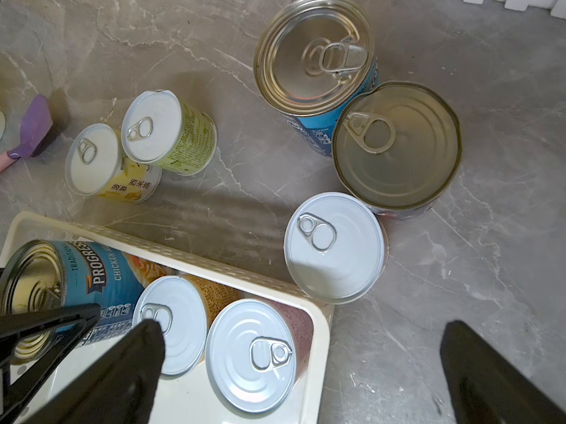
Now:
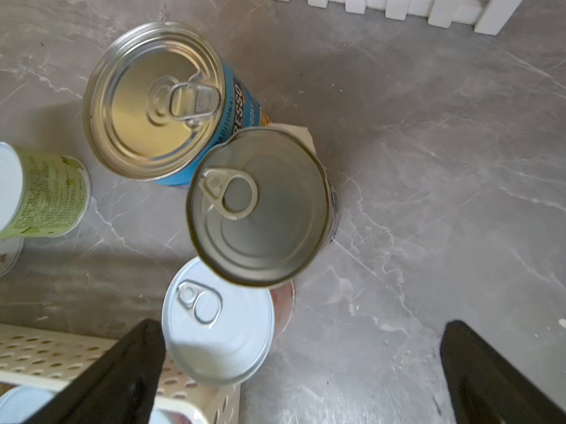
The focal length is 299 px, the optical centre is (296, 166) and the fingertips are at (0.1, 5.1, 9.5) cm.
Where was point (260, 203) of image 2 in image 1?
[397, 143]
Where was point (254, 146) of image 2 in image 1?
[395, 96]
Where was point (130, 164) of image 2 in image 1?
[285, 105]
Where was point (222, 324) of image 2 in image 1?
[335, 253]
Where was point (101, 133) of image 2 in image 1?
[267, 78]
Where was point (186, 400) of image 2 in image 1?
[309, 300]
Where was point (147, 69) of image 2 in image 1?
[306, 32]
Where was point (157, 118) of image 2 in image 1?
[310, 70]
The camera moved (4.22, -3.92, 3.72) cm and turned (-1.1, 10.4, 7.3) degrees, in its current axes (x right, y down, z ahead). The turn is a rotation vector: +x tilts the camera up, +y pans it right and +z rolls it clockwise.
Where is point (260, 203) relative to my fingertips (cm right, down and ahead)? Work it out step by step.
Same point in image 1: (397, 143)
Lens distortion: small
Corrected for the turn = (397, 143) rotated by (1.1, -10.4, -7.3) degrees = (336, 130)
Disparity in x = 336 - 260 = 76 px
Pixels from centre = 336 - 296 = 40 px
Depth = (focal length * move right - pixels from centre * move ahead) / disparity = (299 * 4.22 - 40 * 3.72) / 76 = (1261.78 - 148.8) / 76 = 1112.98 / 76 = 14.6 cm
Right of the camera = (x - centre x) * depth / focal length = (260 - 296) * 14.6 / 299 = -1.8 cm
Down from the camera = (y - centre y) * depth / focal length = (203 - 166) * 14.6 / 299 = 1.8 cm
From the fingertips = (right, down, depth) - fingertips = (-1.8, 1.8, 14.6) - (0.1, 5.1, 9.5) = (-1.9, -3.3, 5.1) cm
Would the fingertips close on that exact spot? no
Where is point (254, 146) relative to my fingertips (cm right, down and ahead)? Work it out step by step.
Same point in image 1: (395, 96)
Lens distortion: small
Corrected for the turn = (395, 96) rotated by (1.1, -10.4, -7.3) degrees = (329, 85)
Disparity in x = 329 - 254 = 75 px
Pixels from centre = 329 - 296 = 33 px
Depth = (focal length * move right - pixels from centre * move ahead) / disparity = (299 * 4.22 - 33 * 3.72) / 75 = (1261.78 - 122.76) / 75 = 1139.02 / 75 = 15.2 cm
Right of the camera = (x - centre x) * depth / focal length = (254 - 296) * 15.2 / 299 = -2.1 cm
Down from the camera = (y - centre y) * depth / focal length = (146 - 166) * 15.2 / 299 = -1.0 cm
From the fingertips = (right, down, depth) - fingertips = (-2.1, -1.0, 15.2) - (0.1, 5.1, 9.5) = (-2.2, -6.1, 5.7) cm
Would the fingertips close on that exact spot? no
